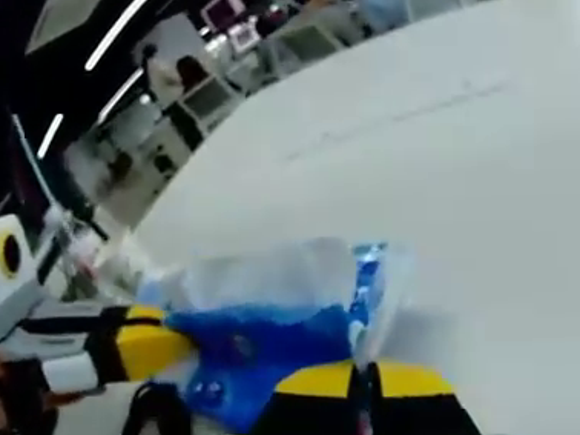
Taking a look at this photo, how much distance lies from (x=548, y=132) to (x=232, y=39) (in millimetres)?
3678

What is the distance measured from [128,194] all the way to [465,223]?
5.23 meters

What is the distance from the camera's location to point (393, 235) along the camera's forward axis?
0.759 feet

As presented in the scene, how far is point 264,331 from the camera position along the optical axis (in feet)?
0.48

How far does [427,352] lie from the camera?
0.500 feet

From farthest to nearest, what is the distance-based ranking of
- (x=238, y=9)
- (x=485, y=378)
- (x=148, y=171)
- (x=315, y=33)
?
(x=148, y=171) → (x=238, y=9) → (x=315, y=33) → (x=485, y=378)

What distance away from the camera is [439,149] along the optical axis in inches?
10.76

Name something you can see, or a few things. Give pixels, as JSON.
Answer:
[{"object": "bag", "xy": [267, 303]}]

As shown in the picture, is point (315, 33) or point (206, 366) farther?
point (315, 33)

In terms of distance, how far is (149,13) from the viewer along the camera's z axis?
4.33 metres

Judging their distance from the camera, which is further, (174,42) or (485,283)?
(174,42)

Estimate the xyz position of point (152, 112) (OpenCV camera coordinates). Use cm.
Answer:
(-222.9, -159.8, 465.0)

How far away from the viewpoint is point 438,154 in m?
0.27

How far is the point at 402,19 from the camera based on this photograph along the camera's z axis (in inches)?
60.83

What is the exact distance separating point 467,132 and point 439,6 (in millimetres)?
1818

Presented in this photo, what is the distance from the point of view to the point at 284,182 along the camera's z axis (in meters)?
0.41

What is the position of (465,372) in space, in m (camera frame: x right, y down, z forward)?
(0.083, 0.078, 0.131)

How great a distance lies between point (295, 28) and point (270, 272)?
212.7 centimetres
